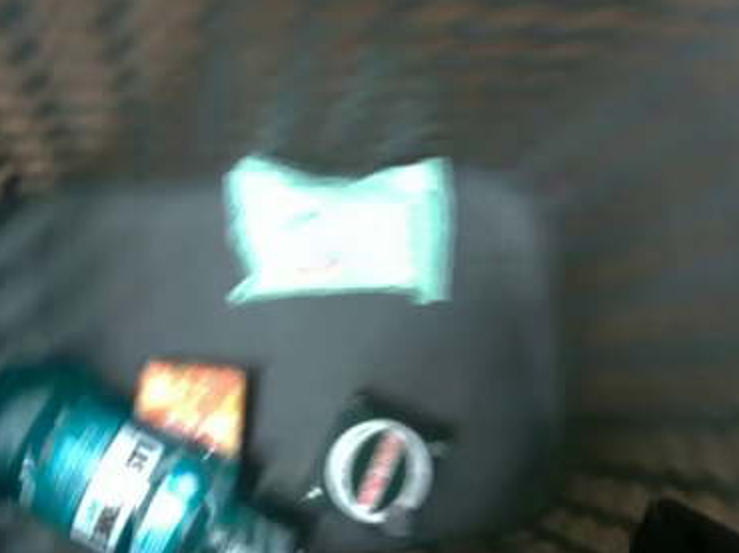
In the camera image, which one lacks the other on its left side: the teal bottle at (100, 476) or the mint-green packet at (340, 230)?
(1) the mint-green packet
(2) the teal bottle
2
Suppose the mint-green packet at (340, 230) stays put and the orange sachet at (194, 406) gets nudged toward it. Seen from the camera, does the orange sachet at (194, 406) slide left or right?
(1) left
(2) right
2
